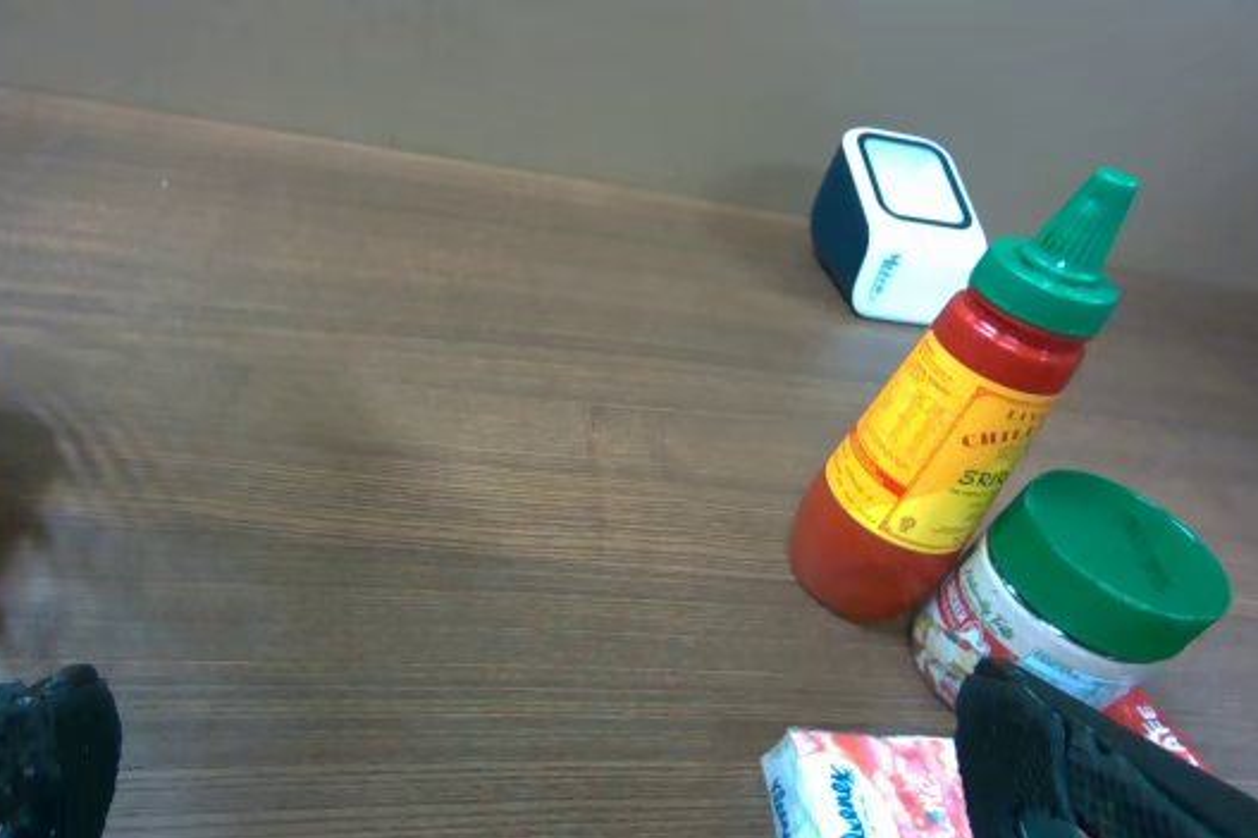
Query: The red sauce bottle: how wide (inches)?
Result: 1.9 inches.
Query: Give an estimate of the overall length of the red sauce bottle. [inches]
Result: 7.1 inches.
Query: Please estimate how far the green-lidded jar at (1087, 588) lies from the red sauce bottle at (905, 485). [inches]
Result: 2.4 inches.
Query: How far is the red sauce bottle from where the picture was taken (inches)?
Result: 10.8 inches.
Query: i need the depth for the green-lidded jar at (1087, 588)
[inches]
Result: 9.5 inches.
